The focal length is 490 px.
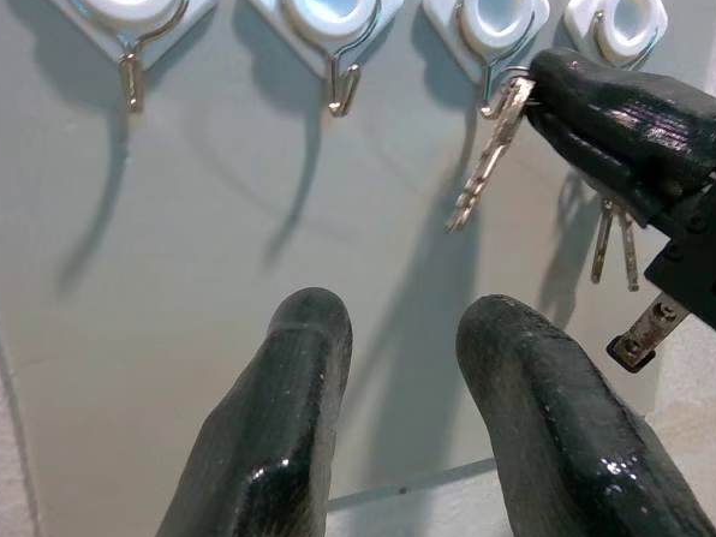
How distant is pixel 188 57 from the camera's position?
149mm

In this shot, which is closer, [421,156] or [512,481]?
[512,481]

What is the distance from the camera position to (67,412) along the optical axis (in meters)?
0.160

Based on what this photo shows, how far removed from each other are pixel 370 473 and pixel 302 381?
0.527ft

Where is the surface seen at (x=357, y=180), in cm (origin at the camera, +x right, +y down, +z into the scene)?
(0.0, -3.1, 17.6)

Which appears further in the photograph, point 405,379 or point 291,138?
point 405,379

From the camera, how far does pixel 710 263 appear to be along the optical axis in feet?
0.395

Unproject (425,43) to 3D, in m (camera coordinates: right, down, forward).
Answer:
(0.024, -0.080, 0.173)

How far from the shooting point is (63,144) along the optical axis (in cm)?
14.2

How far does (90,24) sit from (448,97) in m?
0.116

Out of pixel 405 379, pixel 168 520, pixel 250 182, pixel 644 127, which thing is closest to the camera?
pixel 168 520

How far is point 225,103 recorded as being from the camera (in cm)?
15.5

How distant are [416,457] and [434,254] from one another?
0.303 ft

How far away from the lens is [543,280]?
0.213m

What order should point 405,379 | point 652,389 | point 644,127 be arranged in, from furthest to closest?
point 652,389
point 405,379
point 644,127

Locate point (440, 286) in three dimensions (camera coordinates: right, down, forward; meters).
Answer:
(0.033, 0.007, 0.198)

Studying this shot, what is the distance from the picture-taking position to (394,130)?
176 mm

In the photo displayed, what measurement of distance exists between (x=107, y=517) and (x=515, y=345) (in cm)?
16.5

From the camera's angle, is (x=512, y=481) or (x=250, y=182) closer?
(x=512, y=481)

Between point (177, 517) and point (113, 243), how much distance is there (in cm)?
11.6

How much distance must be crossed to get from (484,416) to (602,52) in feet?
0.559

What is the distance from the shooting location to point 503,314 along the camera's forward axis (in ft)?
0.289

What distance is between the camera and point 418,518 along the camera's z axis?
224mm
